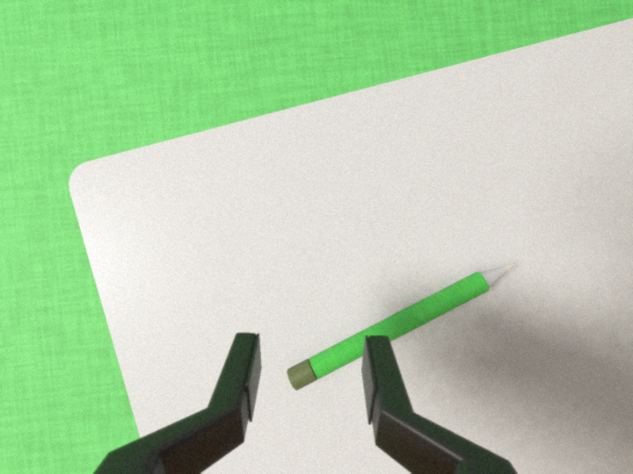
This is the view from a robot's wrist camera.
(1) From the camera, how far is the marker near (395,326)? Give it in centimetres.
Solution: 20.1 cm.
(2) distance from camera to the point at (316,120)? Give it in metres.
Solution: 0.213 m.
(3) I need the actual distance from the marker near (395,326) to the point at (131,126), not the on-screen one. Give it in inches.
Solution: 7.3 in.
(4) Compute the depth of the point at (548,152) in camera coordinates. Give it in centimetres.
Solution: 22.0 cm.
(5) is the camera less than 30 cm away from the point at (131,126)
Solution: Yes.
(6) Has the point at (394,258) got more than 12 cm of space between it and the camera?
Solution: Yes.
